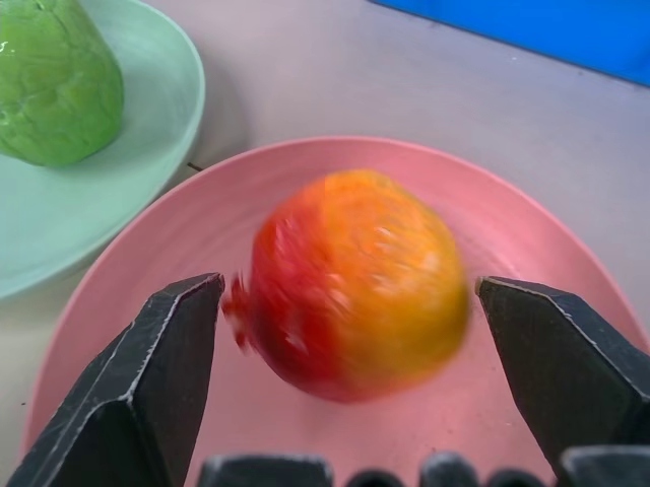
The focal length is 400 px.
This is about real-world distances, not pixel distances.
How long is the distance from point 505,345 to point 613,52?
218mm

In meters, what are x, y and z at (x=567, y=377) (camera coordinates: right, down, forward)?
(0.044, 0.024, 0.071)

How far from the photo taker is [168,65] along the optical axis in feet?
0.693

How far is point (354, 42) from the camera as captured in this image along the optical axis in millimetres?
248

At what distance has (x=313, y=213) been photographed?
0.096 m

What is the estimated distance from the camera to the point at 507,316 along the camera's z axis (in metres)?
0.091

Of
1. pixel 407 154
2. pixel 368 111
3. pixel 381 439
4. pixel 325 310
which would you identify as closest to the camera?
pixel 325 310

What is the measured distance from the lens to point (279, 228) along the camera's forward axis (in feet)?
0.320

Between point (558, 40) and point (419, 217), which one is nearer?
point (419, 217)

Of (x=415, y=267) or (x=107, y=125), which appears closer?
(x=415, y=267)

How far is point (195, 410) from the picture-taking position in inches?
3.08

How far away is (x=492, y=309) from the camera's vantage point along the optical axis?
98 mm

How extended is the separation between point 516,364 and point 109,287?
4.94 inches

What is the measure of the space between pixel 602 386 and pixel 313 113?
18.5 centimetres

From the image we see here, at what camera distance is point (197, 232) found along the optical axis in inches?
6.33

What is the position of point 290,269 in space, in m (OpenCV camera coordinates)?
(-0.007, 0.006, 0.093)

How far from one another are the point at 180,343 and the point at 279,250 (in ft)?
0.106

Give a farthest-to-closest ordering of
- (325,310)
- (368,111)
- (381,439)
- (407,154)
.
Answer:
(368,111), (407,154), (381,439), (325,310)

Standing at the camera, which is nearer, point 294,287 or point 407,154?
point 294,287

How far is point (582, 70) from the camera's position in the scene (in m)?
0.241

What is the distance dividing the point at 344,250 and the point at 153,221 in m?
0.089

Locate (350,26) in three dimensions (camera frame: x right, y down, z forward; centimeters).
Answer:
(1.9, -13.8, 25.5)

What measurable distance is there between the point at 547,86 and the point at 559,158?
0.186ft
